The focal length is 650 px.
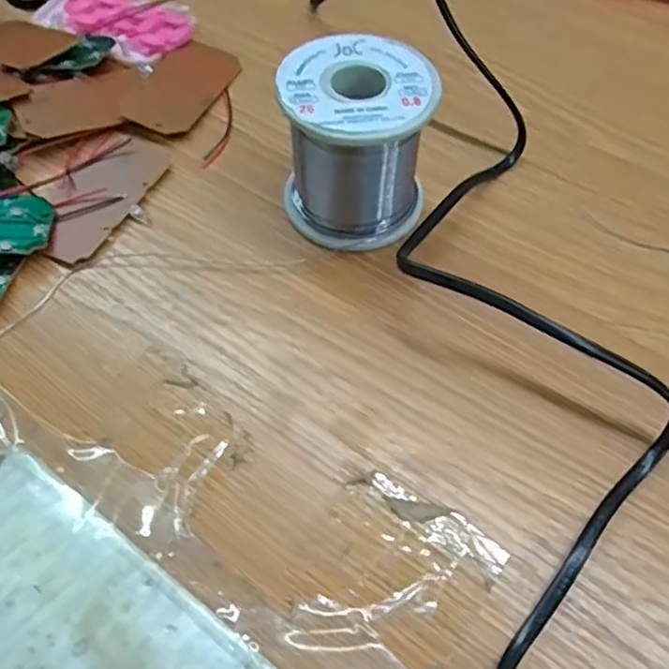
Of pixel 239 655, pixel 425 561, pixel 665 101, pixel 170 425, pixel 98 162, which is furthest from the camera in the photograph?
pixel 665 101

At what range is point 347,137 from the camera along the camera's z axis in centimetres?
23.9

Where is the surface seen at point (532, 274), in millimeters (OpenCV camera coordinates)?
(84, -26, 275)

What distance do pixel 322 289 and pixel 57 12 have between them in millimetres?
254

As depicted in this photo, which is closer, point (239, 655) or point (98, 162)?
point (239, 655)

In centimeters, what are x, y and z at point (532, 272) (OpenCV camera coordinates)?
(8.4, -2.6, 27.6)

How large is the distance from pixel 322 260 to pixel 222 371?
0.220 ft

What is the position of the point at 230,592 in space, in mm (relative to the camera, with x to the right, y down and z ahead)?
(-33, 81, 205)

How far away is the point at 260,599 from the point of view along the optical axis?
20.5 centimetres

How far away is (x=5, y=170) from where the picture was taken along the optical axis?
306mm

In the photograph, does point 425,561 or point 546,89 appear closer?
point 425,561

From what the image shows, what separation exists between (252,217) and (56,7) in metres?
0.204

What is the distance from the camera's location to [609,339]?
10.25 inches

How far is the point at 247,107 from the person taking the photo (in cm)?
34.1

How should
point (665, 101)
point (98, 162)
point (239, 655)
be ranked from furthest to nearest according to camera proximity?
1. point (665, 101)
2. point (98, 162)
3. point (239, 655)

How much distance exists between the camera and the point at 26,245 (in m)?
0.277

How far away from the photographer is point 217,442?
0.236m

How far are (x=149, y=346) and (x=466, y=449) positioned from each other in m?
0.129

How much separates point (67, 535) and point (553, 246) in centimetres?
22.2

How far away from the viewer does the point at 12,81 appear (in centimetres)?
33.2

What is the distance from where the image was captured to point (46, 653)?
0.193m

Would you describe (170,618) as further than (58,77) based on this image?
No

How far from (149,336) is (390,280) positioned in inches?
4.00
